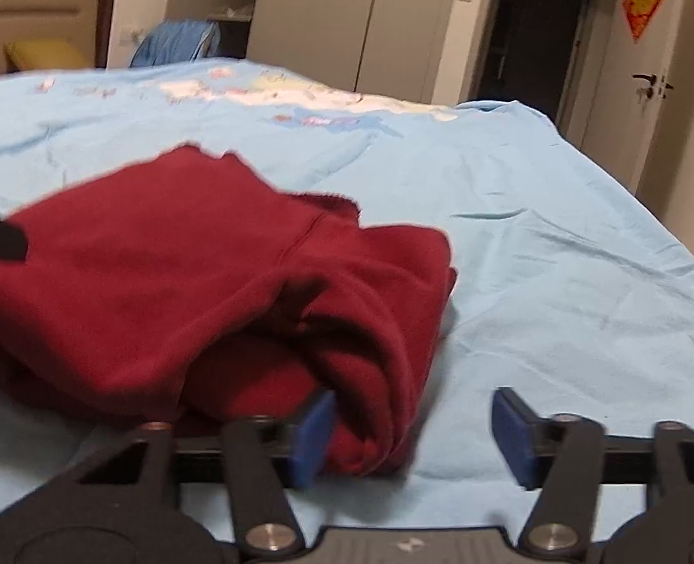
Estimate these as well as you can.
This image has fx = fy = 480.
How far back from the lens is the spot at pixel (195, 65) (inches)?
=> 63.5 inches
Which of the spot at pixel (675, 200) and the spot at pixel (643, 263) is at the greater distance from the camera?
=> the spot at pixel (675, 200)
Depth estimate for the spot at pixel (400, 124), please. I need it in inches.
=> 37.7 inches
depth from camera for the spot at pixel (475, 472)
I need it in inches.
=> 7.1 inches
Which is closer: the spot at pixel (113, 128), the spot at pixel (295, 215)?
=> the spot at pixel (295, 215)
